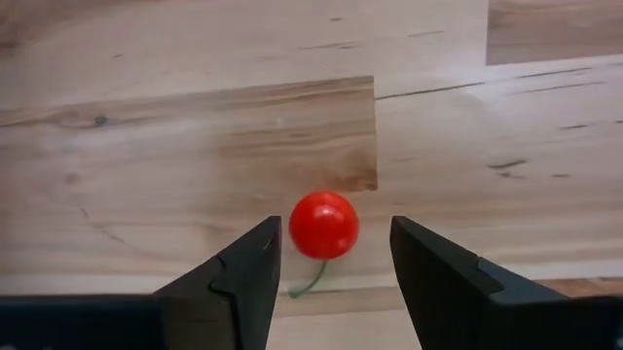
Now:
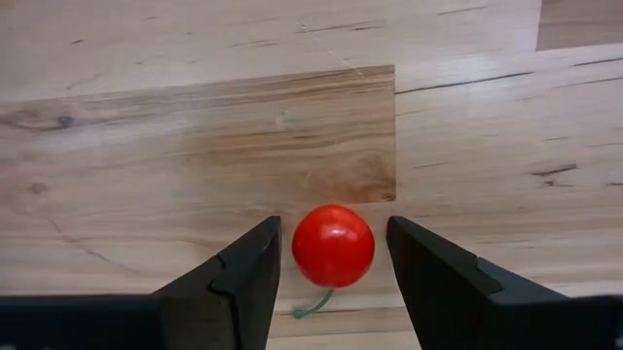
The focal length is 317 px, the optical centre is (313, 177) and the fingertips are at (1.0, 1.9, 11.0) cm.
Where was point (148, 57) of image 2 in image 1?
[173, 69]
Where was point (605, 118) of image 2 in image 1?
[545, 120]
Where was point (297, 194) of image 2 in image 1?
[293, 184]
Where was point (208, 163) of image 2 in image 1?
[218, 157]
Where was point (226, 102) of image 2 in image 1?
[235, 106]
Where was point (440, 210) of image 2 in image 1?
[415, 198]
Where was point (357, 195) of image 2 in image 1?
[344, 184]
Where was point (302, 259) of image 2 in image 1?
[296, 236]
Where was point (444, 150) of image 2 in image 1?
[416, 146]
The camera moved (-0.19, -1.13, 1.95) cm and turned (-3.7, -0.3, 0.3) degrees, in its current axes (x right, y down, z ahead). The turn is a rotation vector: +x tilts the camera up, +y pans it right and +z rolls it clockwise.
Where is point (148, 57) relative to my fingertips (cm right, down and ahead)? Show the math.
Match in image 1: (173, 69)
Lens distortion: small
Corrected for the turn = (173, 69) rotated by (3.7, 0.3, -0.3) degrees = (171, 47)
Shift in x = 171 - 148 = 23 px
Pixels from centre = 171 - 313 = -142 px
Depth = (focal length * move right - pixels from centre * move ahead) / shift = (317 * (-0.19) - (-142) * 1.95) / 23 = (-60.23 - (-276.9)) / 23 = 216.67 / 23 = 9.4 cm
Right of the camera = (x - centre x) * depth / focal length = (148 - 313) * 9.4 / 317 = -4.9 cm
Down from the camera = (y - centre y) * depth / focal length = (57 - 177) * 9.4 / 317 = -3.6 cm
Offset = (right, down, depth) - fingertips = (-4.9, -3.6, 9.4) - (1.0, 1.9, 11.0) = (-5.9, -5.5, -1.6) cm
Between the fingers? no
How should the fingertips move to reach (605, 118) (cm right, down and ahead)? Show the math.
Match in image 1: (545, 120)
Lens distortion: small
Corrected for the turn = (545, 120) rotated by (3.7, 0.3, -0.3) degrees = (550, 97)
Shift in x = 550 - 605 = -55 px
Pixels from centre = 550 - 313 = 237 px
Depth = (focal length * move right - pixels from centre * move ahead) / shift = (317 * (-0.19) - 237 * 1.95) / (-55) = (-60.23 - 462.15) / (-55) = -522.38 / (-55) = 9.5 cm
Right of the camera: about 8.9 cm
Down from the camera: about -1.8 cm
Offset = (right, down, depth) - fingertips = (8.9, -1.8, 9.5) - (1.0, 1.9, 11.0) = (7.9, -3.7, -1.5) cm
Between the fingers? no
